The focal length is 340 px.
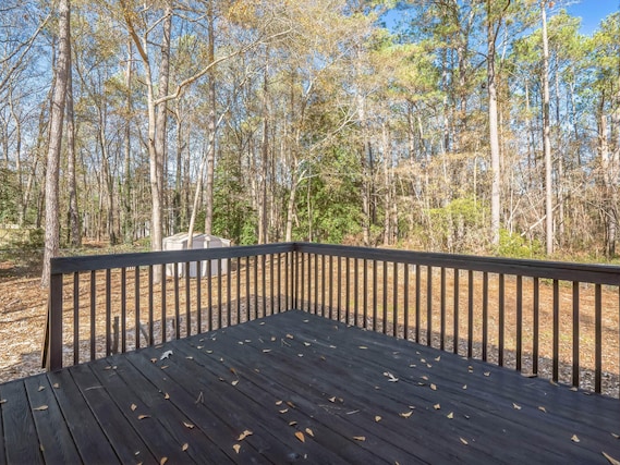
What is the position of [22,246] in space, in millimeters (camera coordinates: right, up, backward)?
(-7941, -388, -9273)

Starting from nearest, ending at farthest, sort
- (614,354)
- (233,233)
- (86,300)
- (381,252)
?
(381,252), (614,354), (86,300), (233,233)

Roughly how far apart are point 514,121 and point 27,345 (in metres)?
15.3

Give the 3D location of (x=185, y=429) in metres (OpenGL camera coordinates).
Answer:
(-0.65, -1.03, -1.78)

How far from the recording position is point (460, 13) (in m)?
10.5

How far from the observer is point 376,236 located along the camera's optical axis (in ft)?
49.4

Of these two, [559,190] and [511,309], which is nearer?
[511,309]

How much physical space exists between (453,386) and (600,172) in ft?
36.3

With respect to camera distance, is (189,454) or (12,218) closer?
(189,454)

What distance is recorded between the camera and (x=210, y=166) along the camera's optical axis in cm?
1010

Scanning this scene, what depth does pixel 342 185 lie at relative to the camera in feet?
48.9

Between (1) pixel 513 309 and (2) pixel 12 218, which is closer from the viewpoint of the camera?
(1) pixel 513 309

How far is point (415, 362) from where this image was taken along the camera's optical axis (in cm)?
274

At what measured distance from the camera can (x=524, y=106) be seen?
46.0 feet

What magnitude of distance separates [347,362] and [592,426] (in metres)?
1.47

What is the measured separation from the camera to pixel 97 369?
249cm

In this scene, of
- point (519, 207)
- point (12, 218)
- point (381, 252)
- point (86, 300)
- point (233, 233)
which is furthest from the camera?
point (233, 233)

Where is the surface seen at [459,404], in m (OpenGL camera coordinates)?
(0.89, -1.03, -2.08)

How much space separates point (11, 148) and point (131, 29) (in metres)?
13.6

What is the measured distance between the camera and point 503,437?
1.77 m

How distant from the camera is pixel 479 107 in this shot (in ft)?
42.9

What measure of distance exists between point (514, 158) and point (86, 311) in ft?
43.2

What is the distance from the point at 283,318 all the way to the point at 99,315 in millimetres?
4025
